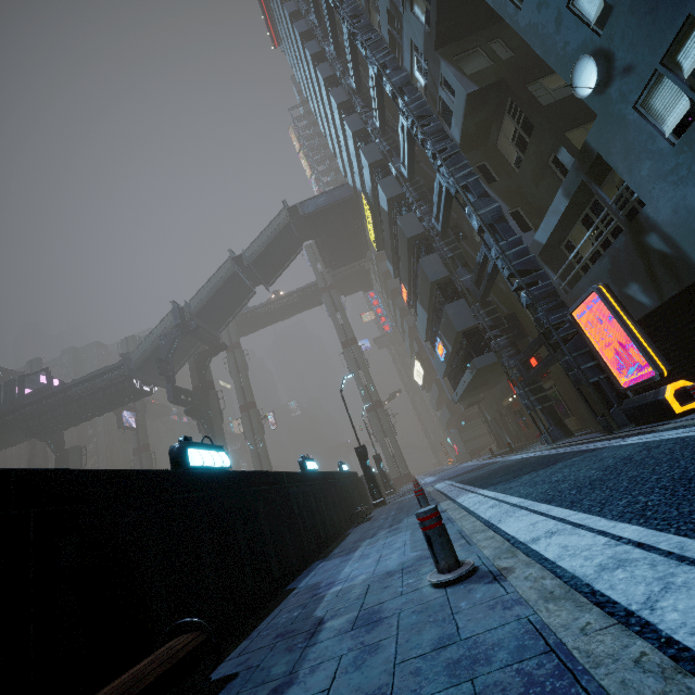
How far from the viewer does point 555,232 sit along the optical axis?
39.9 feet

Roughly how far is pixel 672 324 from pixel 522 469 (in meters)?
5.37

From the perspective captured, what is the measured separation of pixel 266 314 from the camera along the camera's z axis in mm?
52750

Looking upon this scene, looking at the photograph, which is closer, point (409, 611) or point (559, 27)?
point (409, 611)

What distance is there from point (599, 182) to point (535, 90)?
5721 mm

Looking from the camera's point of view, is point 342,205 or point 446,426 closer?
point 342,205

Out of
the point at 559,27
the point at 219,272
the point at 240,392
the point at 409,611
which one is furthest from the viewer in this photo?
the point at 240,392

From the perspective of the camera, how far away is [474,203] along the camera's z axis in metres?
12.3

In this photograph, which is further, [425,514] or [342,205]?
[342,205]

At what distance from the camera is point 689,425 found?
21.2 ft

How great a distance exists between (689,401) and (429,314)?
580 inches

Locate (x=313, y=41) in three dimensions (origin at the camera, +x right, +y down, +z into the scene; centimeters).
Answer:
(-256, -2291, 2605)

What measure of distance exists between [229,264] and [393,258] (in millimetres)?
16860

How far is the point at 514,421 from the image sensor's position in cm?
2311

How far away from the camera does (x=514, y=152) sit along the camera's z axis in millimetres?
14820

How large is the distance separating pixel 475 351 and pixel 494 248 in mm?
6235

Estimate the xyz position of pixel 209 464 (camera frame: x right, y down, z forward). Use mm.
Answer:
(-2050, 1728, 5145)

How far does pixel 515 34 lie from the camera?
561 inches

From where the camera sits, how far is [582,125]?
12273 millimetres

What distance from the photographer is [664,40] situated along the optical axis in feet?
21.8

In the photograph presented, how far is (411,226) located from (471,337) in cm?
701

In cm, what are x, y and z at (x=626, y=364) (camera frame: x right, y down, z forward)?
(894, 54, 1116)

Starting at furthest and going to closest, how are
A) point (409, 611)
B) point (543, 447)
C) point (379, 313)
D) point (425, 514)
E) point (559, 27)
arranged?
point (379, 313) → point (543, 447) → point (559, 27) → point (425, 514) → point (409, 611)
